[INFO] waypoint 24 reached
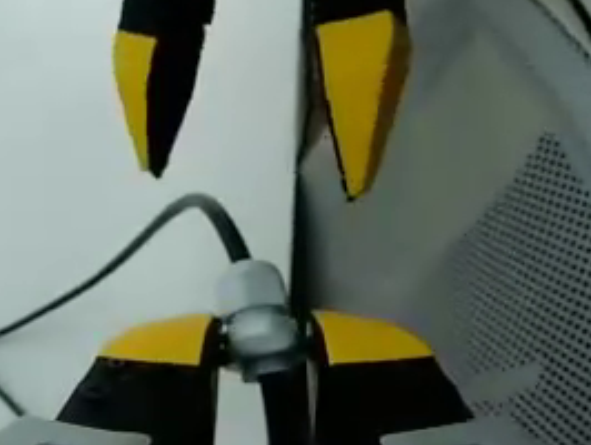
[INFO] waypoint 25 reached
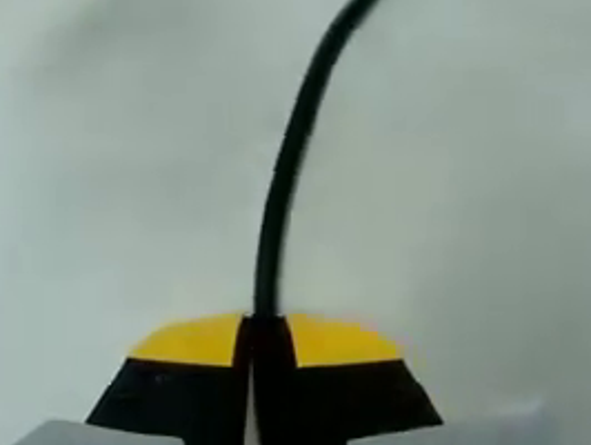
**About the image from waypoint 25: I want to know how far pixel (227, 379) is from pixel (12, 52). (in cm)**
Roughly 16.0 centimetres.

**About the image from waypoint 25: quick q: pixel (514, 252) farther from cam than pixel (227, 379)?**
Yes.

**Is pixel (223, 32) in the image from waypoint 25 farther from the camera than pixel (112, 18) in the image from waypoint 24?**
No.

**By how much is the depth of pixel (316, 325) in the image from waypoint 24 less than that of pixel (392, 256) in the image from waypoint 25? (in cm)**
2.4 centimetres.

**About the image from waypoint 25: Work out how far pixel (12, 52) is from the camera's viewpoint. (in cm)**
Roughly 16.1 centimetres.

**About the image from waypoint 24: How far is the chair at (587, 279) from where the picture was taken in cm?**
Roughly 16.1 centimetres.

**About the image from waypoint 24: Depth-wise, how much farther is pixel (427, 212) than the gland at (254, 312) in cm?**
Roughly 13.1 centimetres.

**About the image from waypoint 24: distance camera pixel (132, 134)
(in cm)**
Roughly 15.5 centimetres.

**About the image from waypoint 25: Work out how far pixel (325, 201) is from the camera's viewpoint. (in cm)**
Roughly 14.3 centimetres.

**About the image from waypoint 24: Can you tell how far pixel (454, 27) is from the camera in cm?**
Roughly 22.9 centimetres.

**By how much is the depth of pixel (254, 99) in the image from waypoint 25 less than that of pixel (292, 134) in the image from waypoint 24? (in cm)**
26.8 centimetres.

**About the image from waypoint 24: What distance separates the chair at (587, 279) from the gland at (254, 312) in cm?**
Roughly 13.0 centimetres.

